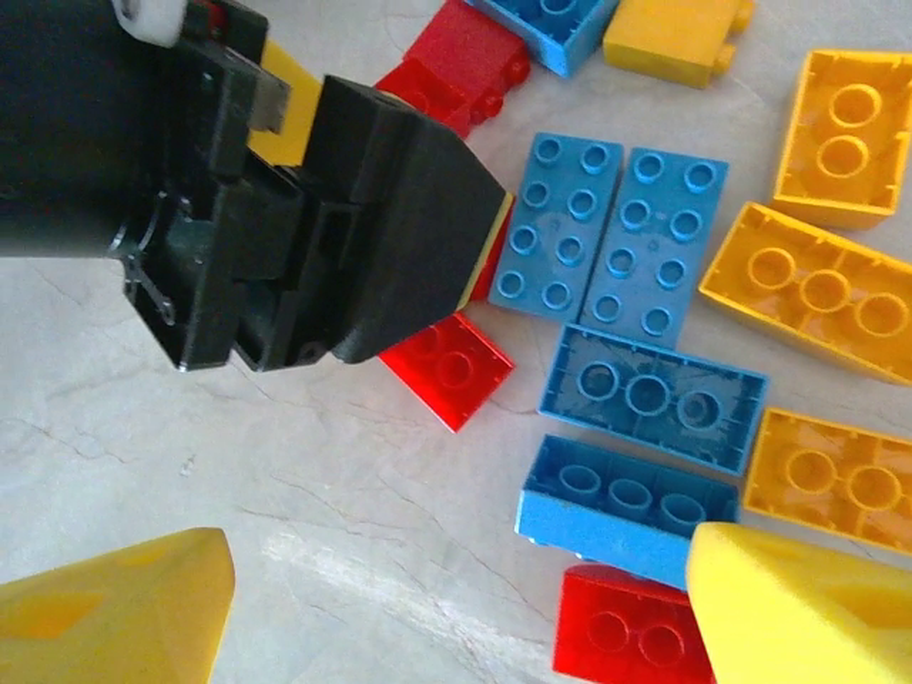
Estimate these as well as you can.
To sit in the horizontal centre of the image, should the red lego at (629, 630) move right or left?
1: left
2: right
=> 1: left
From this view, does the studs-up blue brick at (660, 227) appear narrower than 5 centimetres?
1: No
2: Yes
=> 2: Yes
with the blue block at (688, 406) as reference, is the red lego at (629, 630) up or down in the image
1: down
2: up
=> 1: down
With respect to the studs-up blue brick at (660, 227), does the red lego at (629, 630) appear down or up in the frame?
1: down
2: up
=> 1: down
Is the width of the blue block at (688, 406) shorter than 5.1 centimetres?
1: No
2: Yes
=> 2: Yes
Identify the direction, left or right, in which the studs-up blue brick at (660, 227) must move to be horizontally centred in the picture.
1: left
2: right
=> 1: left
